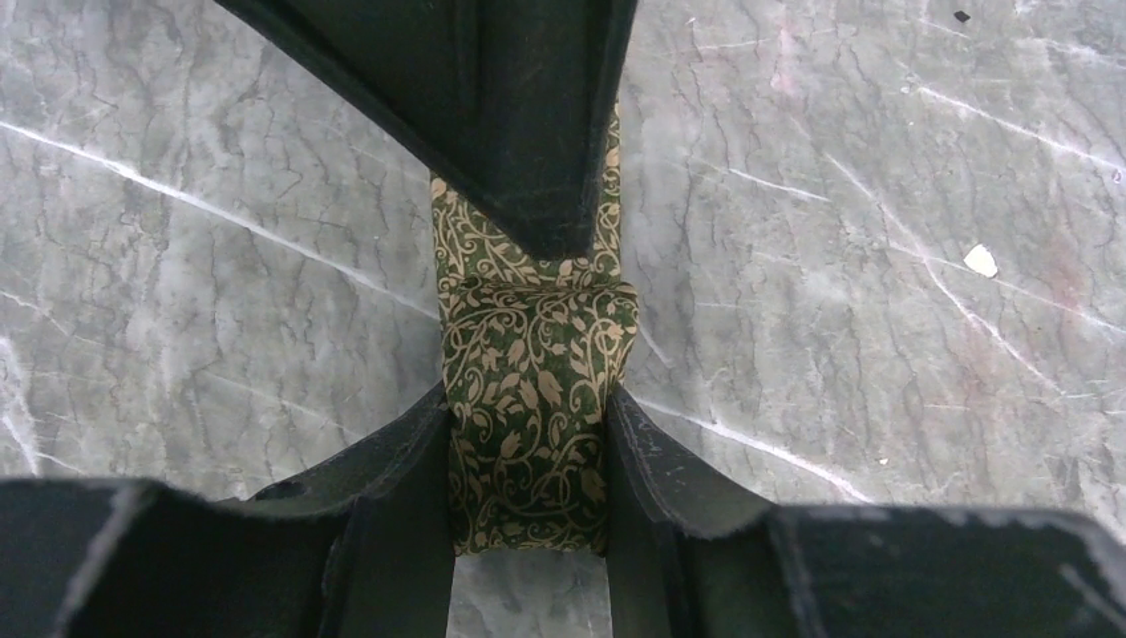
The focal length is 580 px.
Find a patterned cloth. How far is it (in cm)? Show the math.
Pixel: (537, 315)
Opposite edges: (444, 343), (636, 331)
Span in pixels = √((636 − 444)² + (343 − 331)²) = 192 px
Actual span ≈ 4.3 cm
Distance = focal length × actual span ÷ span in pixels = 580 × 4.3 ÷ 192 = 13.0 cm
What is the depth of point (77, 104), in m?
0.173
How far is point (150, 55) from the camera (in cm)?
17.7
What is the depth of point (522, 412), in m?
0.116
